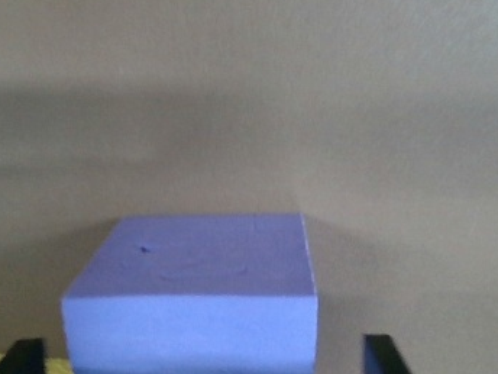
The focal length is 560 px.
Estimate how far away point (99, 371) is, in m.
0.13
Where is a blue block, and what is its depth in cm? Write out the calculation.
Pixel: (188, 315)
Edges: (70, 352), (314, 352)
Apparent span = 314 - 70 = 244 px
Real span: about 5.7 cm
Distance = focal length * real span / apparent span = 560 * 5.7 / 244 = 13.1 cm
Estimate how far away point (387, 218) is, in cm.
18.3
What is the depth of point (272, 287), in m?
0.13
